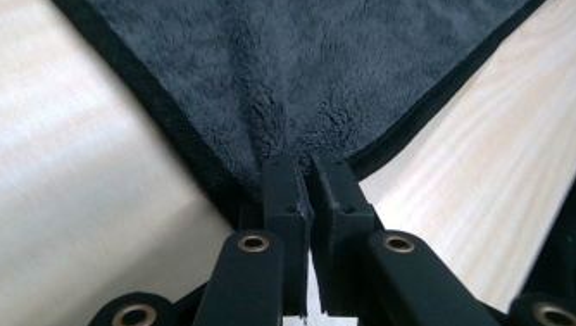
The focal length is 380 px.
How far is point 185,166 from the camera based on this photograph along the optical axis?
102 millimetres

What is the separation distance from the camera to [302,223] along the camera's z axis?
0.258ft

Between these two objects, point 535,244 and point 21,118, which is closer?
point 21,118

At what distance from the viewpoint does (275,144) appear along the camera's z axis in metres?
0.125

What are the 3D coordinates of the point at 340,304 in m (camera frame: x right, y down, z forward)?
(0.011, 0.030, 0.081)

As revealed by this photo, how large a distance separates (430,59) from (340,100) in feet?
0.228

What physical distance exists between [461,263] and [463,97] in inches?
3.43

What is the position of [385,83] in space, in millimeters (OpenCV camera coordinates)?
(44, -36, 173)

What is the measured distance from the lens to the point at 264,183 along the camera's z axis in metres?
0.090

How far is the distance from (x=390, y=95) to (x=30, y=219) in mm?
144

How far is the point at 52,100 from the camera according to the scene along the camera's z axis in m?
0.111

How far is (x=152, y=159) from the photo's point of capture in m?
0.117

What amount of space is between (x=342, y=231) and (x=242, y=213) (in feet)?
0.080

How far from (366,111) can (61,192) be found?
0.117 m

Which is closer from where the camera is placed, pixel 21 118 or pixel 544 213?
pixel 21 118

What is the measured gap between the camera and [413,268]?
0.214 feet

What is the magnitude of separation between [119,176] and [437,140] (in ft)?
0.435

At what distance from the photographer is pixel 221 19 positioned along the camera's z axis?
0.479 feet

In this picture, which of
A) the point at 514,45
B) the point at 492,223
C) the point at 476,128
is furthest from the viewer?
the point at 514,45

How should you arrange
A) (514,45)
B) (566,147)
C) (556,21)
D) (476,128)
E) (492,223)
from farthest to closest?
1. (556,21)
2. (514,45)
3. (566,147)
4. (476,128)
5. (492,223)

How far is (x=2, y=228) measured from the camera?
3.63 inches

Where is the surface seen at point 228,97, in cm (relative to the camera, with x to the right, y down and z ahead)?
(-2.0, -2.2, 12.6)
